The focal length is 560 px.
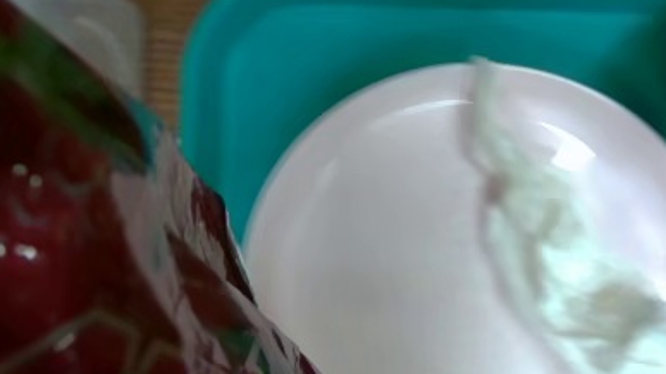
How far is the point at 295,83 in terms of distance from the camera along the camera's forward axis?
0.25m

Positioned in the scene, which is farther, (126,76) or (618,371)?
(126,76)

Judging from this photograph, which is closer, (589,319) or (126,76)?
(589,319)

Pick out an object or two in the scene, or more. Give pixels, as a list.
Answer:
- red wrapper (31, 319)

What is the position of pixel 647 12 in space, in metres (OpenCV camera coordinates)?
(0.118, -0.065, 0.217)

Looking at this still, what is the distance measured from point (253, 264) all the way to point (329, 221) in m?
0.04

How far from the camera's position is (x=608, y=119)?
0.666 ft

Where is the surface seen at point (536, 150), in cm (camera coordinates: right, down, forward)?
(7.6, -1.3, 21.3)

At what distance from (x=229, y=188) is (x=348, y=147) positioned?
6.3 centimetres

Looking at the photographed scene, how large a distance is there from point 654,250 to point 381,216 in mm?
104

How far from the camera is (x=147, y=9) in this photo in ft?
0.87

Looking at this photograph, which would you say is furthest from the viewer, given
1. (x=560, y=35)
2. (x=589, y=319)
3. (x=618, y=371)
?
(x=560, y=35)

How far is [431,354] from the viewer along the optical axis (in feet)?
0.79

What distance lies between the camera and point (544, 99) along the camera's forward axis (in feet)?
0.68

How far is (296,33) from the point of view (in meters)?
0.25

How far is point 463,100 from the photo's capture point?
0.22 metres

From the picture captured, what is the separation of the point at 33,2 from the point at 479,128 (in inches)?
6.21

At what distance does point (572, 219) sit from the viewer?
8.39 inches
